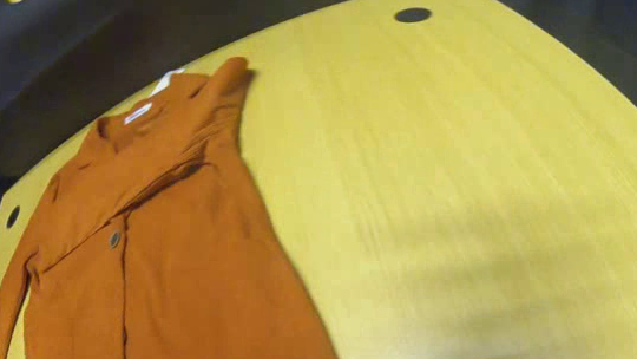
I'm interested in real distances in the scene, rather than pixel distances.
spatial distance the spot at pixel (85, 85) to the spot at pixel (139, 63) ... 11.4 centimeters.
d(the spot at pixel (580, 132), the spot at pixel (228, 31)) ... 57.4 centimeters.
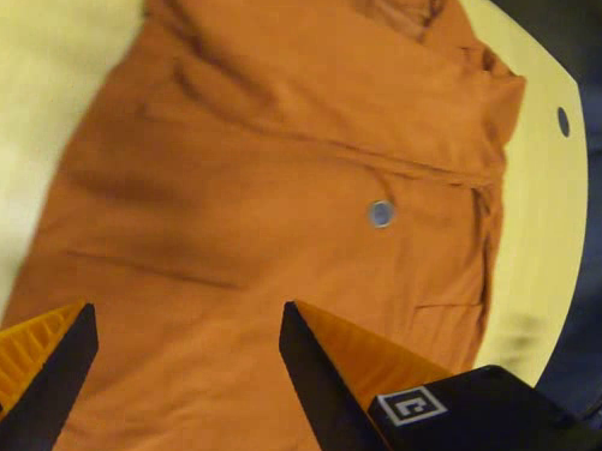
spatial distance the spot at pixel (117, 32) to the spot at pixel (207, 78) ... 7.5 centimeters.
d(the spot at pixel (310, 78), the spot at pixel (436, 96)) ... 14.6 centimeters.
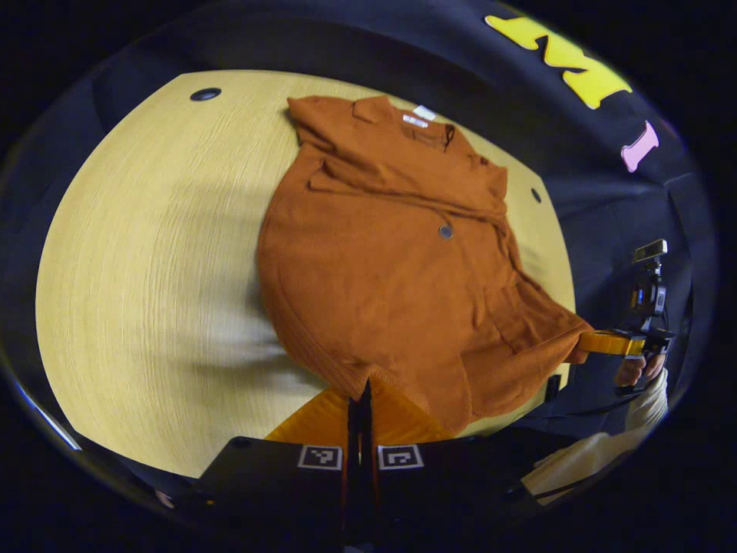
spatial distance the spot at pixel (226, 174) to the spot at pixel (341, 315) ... 23.0 centimeters.
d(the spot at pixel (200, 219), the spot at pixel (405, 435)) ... 27.6 centimeters.
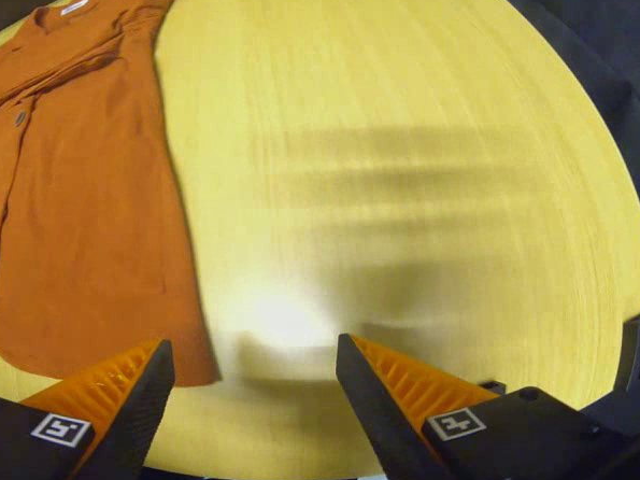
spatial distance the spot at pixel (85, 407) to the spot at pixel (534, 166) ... 29.3 centimeters.
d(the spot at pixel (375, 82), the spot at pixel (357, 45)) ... 5.3 centimeters.
